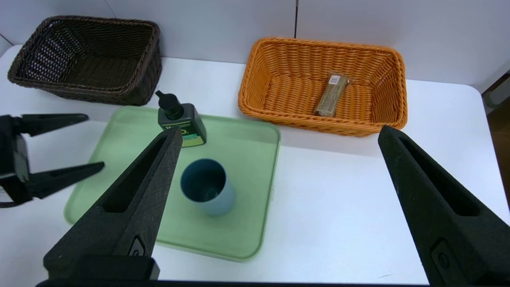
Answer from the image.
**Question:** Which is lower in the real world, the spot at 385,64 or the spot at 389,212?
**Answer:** The spot at 389,212.

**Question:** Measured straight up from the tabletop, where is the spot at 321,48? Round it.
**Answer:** 0.08 m.

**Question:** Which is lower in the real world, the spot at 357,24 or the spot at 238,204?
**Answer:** The spot at 238,204.

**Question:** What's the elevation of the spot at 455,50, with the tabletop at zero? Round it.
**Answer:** 0.09 m.

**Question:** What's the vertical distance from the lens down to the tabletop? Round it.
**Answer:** 0.47 m.

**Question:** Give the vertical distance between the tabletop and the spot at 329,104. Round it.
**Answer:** 0.05 m.

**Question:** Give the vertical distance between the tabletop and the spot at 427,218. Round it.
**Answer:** 0.38 m.

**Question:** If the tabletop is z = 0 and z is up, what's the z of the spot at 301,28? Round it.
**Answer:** 0.12 m.

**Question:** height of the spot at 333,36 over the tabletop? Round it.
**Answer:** 0.10 m.

